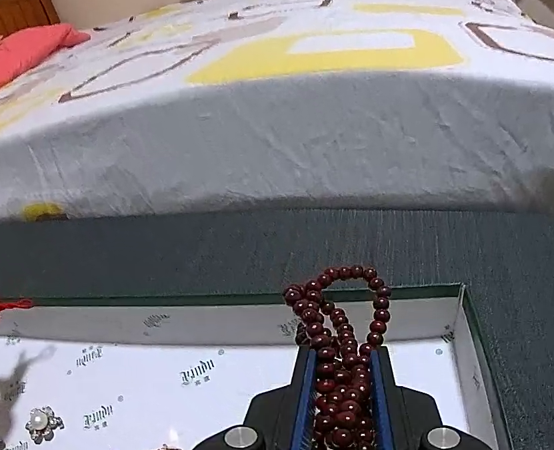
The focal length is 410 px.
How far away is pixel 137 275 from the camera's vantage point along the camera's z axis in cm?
29.1

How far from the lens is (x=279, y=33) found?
1.723 ft

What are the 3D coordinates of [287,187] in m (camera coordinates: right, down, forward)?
(0.008, -0.031, 0.340)

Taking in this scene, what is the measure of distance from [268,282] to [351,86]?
163 mm

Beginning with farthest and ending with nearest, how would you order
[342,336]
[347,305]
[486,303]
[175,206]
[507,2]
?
[507,2]
[175,206]
[486,303]
[347,305]
[342,336]

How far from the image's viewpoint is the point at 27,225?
41.1 centimetres

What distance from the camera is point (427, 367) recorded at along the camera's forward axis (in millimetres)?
168

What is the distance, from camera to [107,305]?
0.659 ft

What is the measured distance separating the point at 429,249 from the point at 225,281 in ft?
0.453

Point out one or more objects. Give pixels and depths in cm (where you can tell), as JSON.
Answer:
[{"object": "red cord", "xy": [3, 305]}, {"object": "dark red bead string", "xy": [344, 401]}, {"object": "box", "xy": [468, 335], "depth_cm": 15.3}, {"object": "pearl flower brooch", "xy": [43, 421], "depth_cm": 17.9}]

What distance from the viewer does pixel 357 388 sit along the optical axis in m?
0.111

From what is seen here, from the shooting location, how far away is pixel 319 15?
0.638 meters

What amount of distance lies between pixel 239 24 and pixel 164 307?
64.9 cm

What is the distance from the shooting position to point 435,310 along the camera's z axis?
0.546ft

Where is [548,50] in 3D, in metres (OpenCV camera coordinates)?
(0.293, -0.207, 0.358)

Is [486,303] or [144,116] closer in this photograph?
[486,303]

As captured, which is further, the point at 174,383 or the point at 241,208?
the point at 241,208

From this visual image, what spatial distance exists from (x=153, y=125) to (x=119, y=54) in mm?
503
